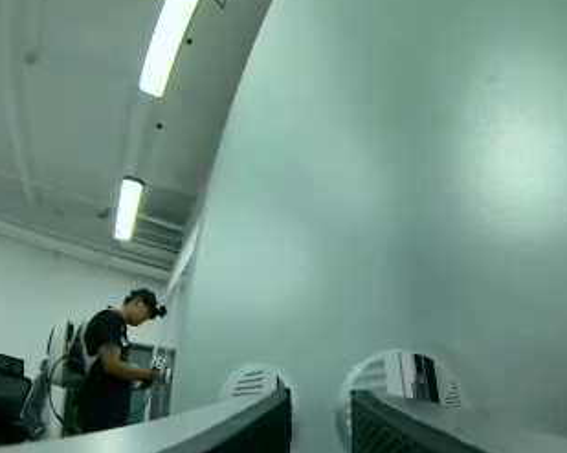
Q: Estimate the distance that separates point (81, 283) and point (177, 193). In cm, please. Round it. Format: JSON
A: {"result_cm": 202}
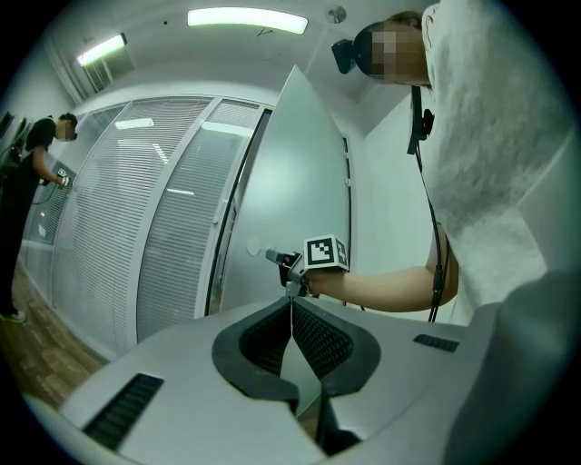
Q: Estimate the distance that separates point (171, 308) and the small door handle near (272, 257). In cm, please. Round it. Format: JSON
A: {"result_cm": 72}
